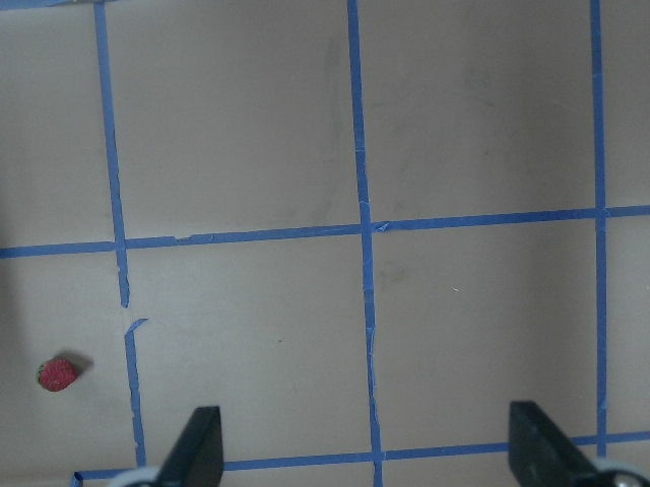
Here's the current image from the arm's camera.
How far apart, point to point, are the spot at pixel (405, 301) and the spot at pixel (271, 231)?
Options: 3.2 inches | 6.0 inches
6.0 inches
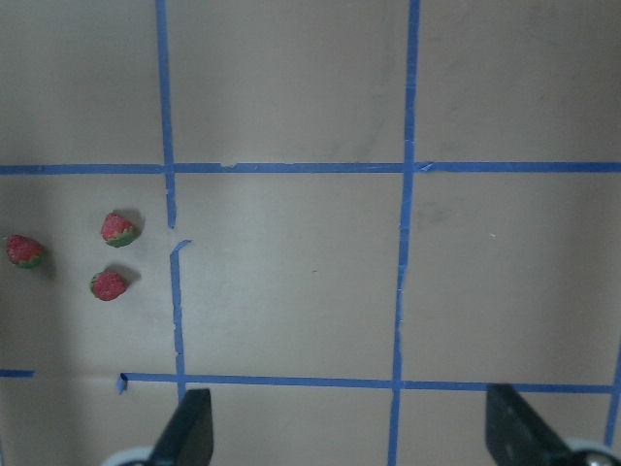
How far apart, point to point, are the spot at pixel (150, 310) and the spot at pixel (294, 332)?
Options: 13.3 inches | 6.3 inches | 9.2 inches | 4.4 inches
6.3 inches
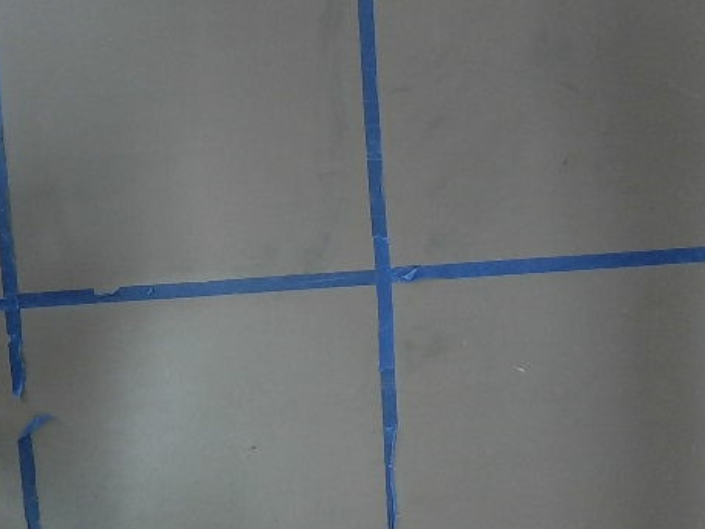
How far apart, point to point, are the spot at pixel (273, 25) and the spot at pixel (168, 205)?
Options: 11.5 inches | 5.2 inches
5.2 inches
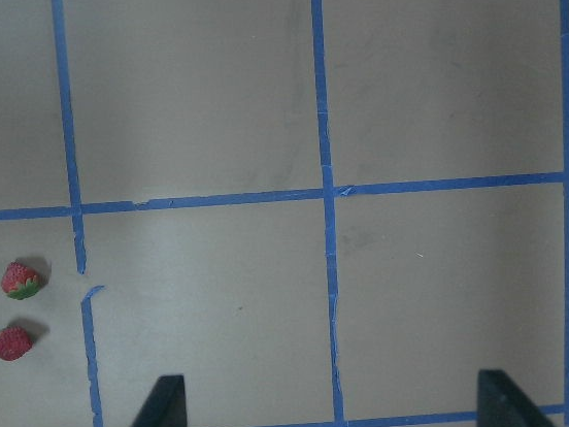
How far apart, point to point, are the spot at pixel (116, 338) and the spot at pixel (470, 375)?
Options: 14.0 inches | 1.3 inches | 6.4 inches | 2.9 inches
14.0 inches
